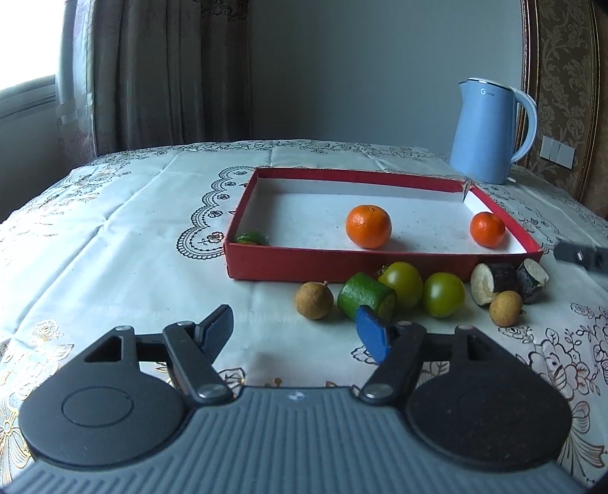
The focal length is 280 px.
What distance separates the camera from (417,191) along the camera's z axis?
0.372 m

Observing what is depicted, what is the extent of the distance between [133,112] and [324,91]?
2.721ft

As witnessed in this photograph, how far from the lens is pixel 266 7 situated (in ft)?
3.308

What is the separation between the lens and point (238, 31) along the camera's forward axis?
1.062 m

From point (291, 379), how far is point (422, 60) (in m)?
1.284

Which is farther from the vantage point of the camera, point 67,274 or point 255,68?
point 255,68

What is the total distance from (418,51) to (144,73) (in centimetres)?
106.6

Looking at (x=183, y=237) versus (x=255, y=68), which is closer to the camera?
(x=183, y=237)

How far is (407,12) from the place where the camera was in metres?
0.852

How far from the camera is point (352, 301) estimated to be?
177 millimetres

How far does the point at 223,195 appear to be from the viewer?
0.372 m

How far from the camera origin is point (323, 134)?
1252 millimetres

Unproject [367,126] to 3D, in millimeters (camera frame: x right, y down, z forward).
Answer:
(318, -520, 1174)

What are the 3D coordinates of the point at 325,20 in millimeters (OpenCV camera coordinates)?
(128, -997, 984)

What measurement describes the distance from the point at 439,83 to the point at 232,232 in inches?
46.79

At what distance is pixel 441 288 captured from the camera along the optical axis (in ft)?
0.602

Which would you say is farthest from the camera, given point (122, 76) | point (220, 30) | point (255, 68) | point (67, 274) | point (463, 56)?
point (255, 68)

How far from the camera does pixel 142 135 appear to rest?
0.745 m

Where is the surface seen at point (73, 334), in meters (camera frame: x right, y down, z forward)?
(-0.165, 0.069, 0.154)

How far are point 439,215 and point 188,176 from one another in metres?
0.385

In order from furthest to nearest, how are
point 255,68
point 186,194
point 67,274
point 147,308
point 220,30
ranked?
point 255,68 > point 220,30 > point 186,194 > point 67,274 > point 147,308

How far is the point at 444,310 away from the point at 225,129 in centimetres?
126.0

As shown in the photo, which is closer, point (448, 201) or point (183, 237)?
point (183, 237)
